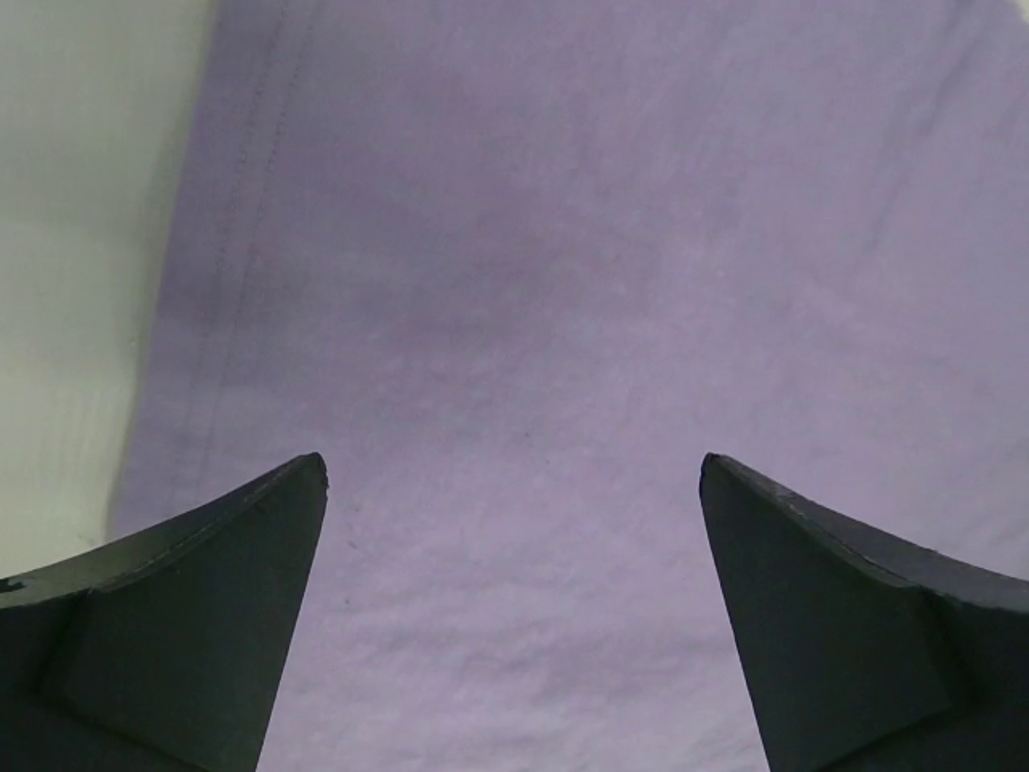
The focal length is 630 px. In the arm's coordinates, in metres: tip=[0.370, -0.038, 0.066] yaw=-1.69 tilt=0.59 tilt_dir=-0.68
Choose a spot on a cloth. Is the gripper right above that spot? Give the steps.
Cloth: pixel (547, 322)
Spot straight below the gripper: (457, 392)
Error right in the picture: about 0.029 m
Error up in the picture: about 0.020 m
Picture right, in the arm's axes = (cos(yaw), sin(yaw)) = (cos(-1.69), sin(-1.69)) = (-0.119, -0.993)
Picture up, in the arm's axes = (-sin(yaw), cos(yaw)) = (0.993, -0.119)
Move = error right * picture right + error up * picture up = 0.029 * (-0.119, -0.993) + 0.020 * (0.993, -0.119) = (0.016, -0.031) m
Goal = tip + move = (0.370, -0.038) + (0.016, -0.031) = (0.386, -0.069) m
Distance to move = sqrt(0.016^2 + (-0.031)^2) = 0.035 m
Lined up (within 0.02 m)? 0.035 >= 0.02, so no
